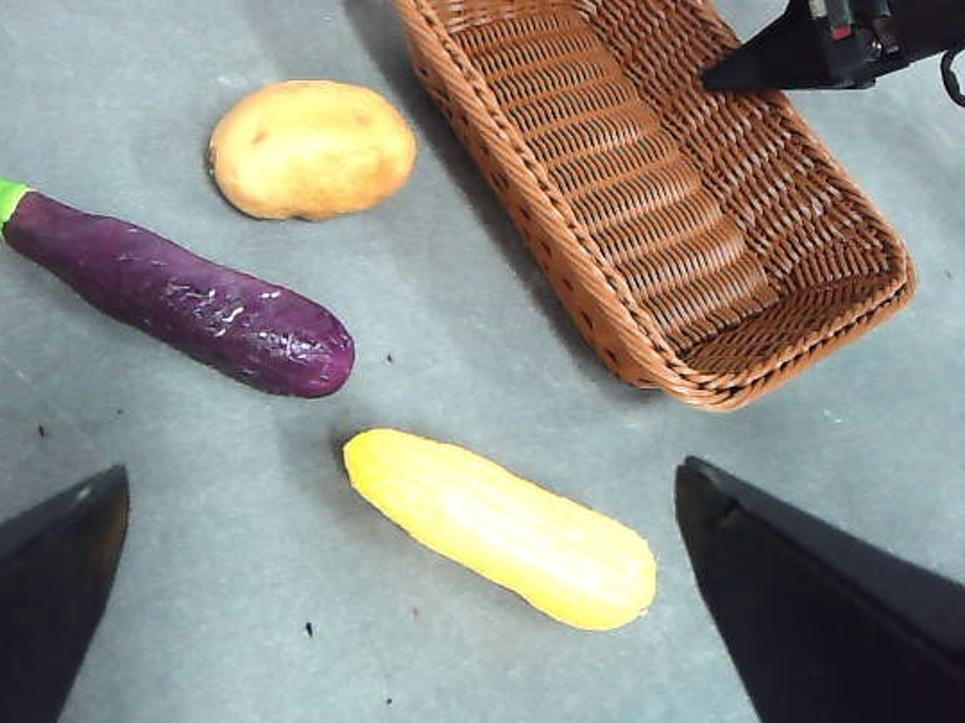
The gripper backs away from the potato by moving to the right.
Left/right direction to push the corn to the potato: left.
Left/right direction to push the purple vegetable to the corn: right.
